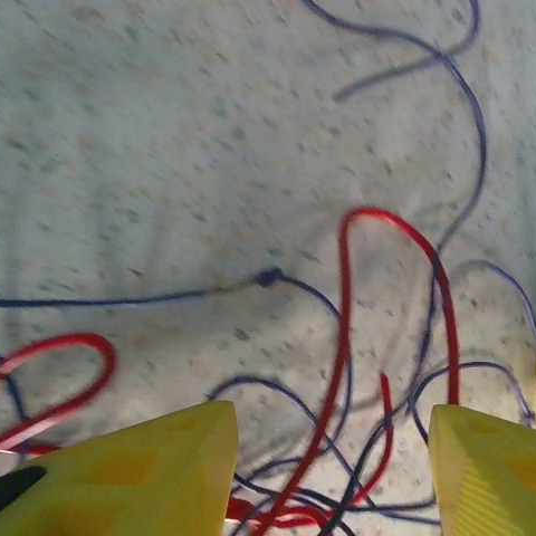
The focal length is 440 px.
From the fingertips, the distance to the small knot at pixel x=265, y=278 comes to 5 cm.
